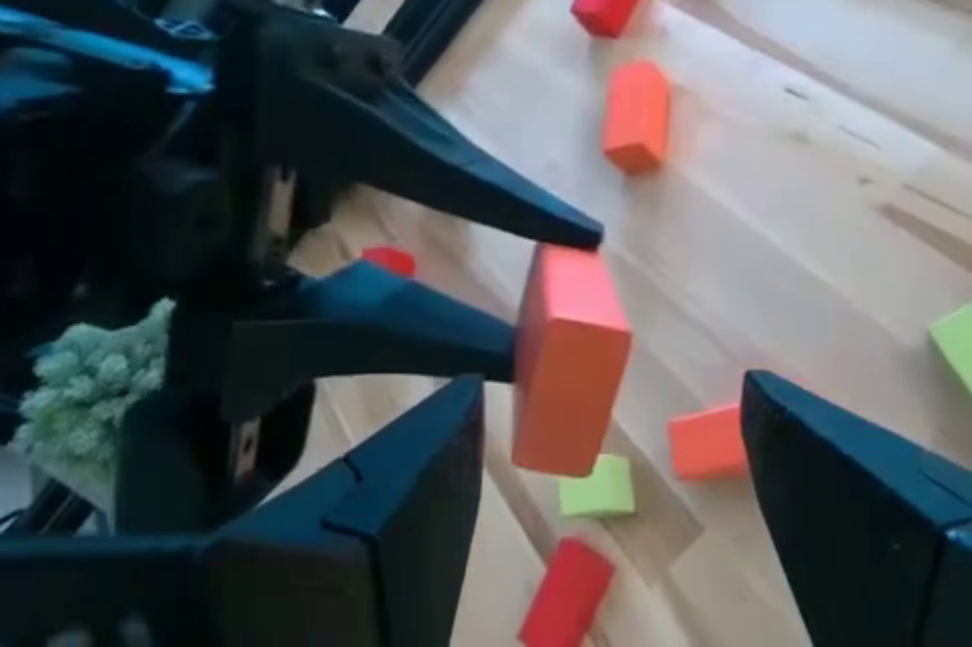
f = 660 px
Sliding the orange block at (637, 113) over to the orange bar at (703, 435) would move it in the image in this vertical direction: down.
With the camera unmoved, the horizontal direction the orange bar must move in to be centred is left.
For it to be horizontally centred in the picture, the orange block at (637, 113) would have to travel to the left.
